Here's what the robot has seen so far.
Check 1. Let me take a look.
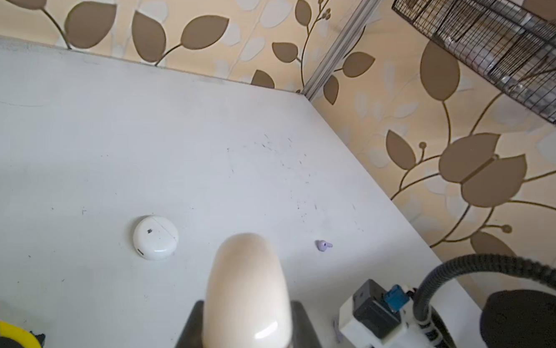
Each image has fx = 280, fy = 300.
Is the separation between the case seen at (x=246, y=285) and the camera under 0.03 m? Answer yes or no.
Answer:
No.
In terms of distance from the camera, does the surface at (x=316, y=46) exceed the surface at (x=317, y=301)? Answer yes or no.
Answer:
Yes.
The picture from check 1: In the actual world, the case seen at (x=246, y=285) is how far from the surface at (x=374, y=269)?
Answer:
0.490 m.
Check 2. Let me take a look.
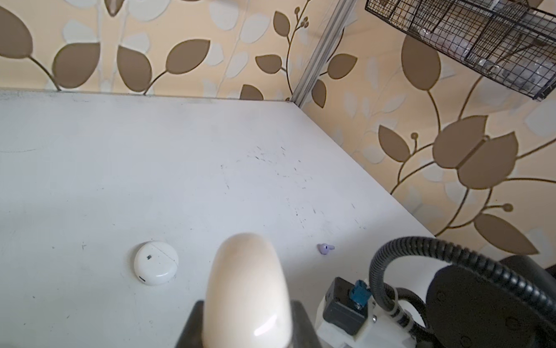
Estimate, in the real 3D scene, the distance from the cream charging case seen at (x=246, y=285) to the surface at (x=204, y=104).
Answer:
0.631 m.
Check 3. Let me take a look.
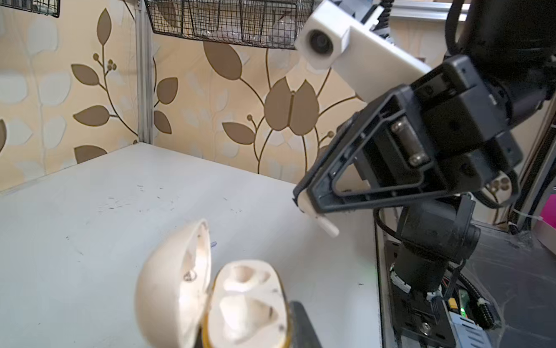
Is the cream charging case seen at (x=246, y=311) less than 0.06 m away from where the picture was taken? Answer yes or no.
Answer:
No.
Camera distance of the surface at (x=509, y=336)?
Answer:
0.409 m.
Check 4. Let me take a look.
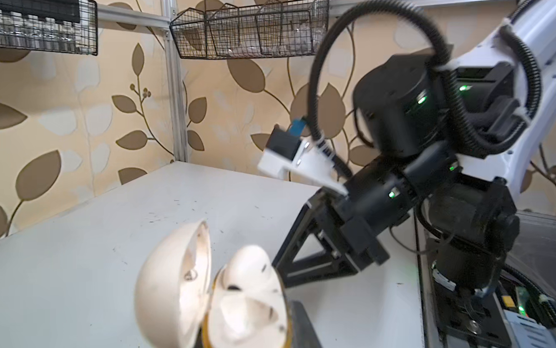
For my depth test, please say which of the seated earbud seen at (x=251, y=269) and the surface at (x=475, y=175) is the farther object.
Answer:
The surface at (x=475, y=175).
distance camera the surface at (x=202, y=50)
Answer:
0.792 m.
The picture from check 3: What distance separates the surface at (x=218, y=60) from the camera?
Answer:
0.772 m.
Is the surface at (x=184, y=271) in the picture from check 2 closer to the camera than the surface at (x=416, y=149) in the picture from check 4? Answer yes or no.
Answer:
No.
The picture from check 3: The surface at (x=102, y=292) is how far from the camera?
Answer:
0.351 m.
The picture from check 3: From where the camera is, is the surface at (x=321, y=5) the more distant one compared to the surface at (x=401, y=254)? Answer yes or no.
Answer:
No.
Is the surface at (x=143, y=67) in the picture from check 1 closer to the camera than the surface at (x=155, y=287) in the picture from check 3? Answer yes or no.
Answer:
No.
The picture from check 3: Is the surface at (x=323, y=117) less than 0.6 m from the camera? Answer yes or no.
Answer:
No.
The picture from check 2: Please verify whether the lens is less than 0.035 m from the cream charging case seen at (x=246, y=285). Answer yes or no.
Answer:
No.
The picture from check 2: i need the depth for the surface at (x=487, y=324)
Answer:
0.186 m.
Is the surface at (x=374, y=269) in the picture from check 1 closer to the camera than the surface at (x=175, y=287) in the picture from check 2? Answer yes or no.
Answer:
No.
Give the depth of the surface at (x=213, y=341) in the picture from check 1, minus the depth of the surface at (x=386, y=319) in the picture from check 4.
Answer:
-0.312 m.
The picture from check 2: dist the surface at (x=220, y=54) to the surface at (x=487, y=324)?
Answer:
0.652 m.
